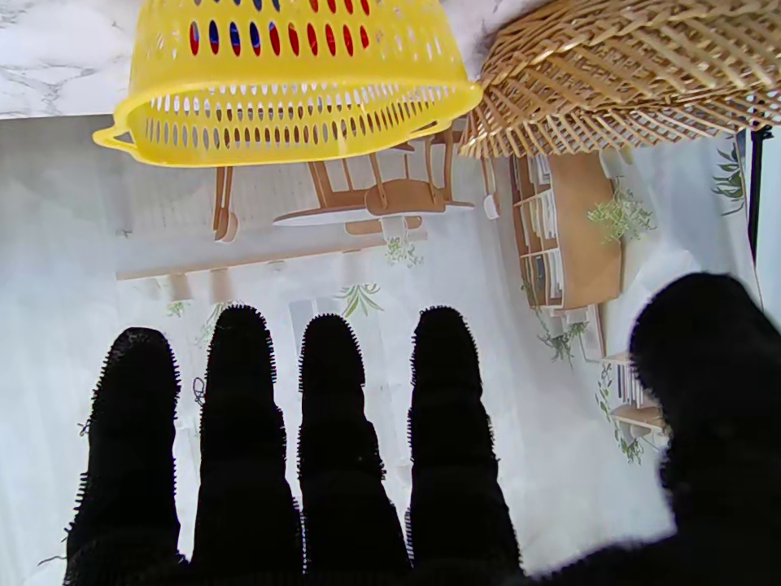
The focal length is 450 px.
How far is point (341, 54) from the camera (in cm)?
16.3
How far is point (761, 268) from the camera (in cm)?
142.6
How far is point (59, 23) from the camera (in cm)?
22.8
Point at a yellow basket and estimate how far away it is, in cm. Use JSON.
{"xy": [276, 80], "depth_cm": 15.4}
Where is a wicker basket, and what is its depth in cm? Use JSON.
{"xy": [616, 74], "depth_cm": 23.8}
